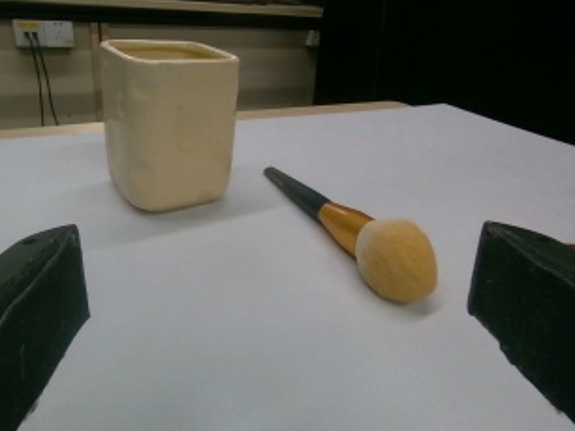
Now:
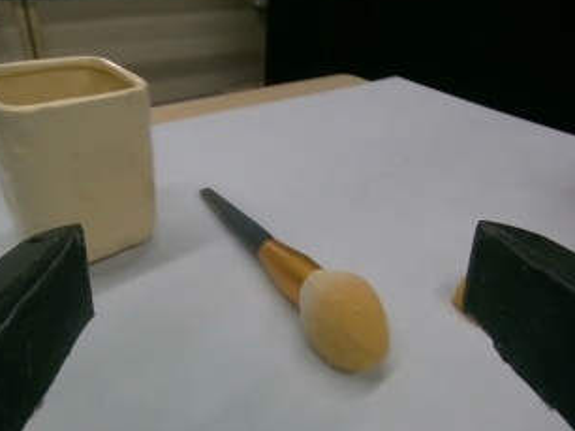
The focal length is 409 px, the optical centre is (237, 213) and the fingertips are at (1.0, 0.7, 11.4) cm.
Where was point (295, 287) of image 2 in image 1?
[352, 236]
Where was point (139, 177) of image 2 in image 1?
[224, 138]
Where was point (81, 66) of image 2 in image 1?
[181, 49]
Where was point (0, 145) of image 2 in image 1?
[122, 98]
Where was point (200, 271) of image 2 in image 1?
[265, 225]
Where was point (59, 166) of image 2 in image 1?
[166, 115]
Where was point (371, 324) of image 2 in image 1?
[422, 256]
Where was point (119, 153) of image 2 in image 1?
[212, 112]
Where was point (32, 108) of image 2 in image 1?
[155, 62]
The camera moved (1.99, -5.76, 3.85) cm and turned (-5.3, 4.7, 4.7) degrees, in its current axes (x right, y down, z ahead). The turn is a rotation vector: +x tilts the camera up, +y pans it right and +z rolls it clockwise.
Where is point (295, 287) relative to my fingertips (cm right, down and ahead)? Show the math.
Same point in image 1: (352, 236)
Lens distortion: small
Without the rotation = (352, 236) rotated by (5.3, -4.7, -4.7) degrees = (316, 190)
Disparity in y = 190 - 287 = -97 px
Pixels from centre = 190 - 213 = -23 px
Depth = (focal length * move down - pixels from centre * move ahead) / disparity = (409 * (-5.76) - (-23) * 3.85) / (-97) = (-2355.84 - (-88.55)) / (-97) = -2267.29 / (-97) = 23.4 cm
Right of the camera = (x - centre x) * depth / focal length = (295 - 237) * 23.4 / 409 = 3.3 cm
Down from the camera = (y - centre y) * depth / focal length = (287 - 213) * 23.4 / 409 = 4.2 cm
From the fingertips = (right, down, depth) - fingertips = (3.3, 4.2, 23.4) - (1.0, 0.7, 11.4) = (2.3, 3.5, 12.0) cm
Between the fingers? no
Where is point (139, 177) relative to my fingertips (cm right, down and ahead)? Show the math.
Same point in image 1: (224, 138)
Lens distortion: small
Without the rotation = (224, 138) rotated by (5.3, -4.7, -4.7) degrees = (182, 100)
Disparity in y = 100 - 177 = -77 px
Pixels from centre = 100 - 213 = -113 px
Depth = (focal length * move down - pixels from centre * move ahead) / disparity = (409 * (-5.76) - (-113) * 3.85) / (-77) = (-2355.84 - (-435.05)) / (-77) = -1920.79 / (-77) = 24.9 cm
Right of the camera = (x - centre x) * depth / focal length = (139 - 237) * 24.9 / 409 = -6.0 cm
Down from the camera = (y - centre y) * depth / focal length = (177 - 213) * 24.9 / 409 = -2.2 cm
From the fingertips = (right, down, depth) - fingertips = (-6.0, -2.2, 24.9) - (1.0, 0.7, 11.4) = (-7.0, -2.9, 13.5) cm
Between the fingers? no
